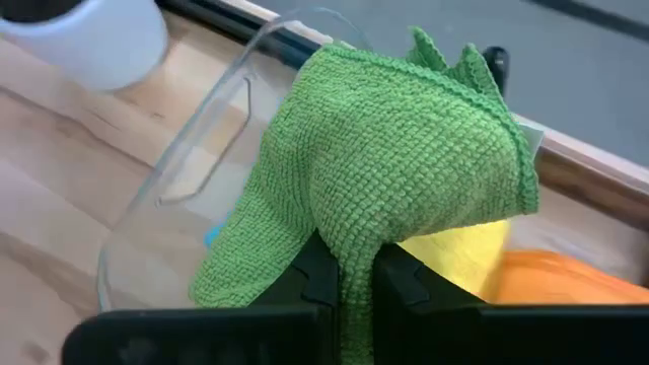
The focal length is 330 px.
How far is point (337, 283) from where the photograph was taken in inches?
2.77

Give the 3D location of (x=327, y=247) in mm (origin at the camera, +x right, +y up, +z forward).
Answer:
(1, -17, 84)

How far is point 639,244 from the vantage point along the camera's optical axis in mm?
220

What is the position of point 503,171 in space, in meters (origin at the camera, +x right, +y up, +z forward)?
(0.047, 0.003, 0.085)

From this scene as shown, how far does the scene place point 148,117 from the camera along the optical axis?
0.893 feet

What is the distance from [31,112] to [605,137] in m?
0.953

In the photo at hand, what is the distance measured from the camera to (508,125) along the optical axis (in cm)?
8.6

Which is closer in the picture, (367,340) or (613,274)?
(367,340)

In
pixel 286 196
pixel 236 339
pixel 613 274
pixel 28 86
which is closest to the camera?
pixel 236 339

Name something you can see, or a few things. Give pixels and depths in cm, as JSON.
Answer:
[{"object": "green microfiber towel", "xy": [406, 152], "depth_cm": 8.3}]

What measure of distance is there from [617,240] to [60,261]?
1.302 feet

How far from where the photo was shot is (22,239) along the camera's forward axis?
25.1 centimetres

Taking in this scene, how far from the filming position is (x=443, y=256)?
0.528 ft

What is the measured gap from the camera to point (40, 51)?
235 millimetres

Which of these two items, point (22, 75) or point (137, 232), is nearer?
point (137, 232)

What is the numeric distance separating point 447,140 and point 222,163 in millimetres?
205

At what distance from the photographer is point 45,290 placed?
23.9 centimetres

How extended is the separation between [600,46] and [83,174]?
1061 mm
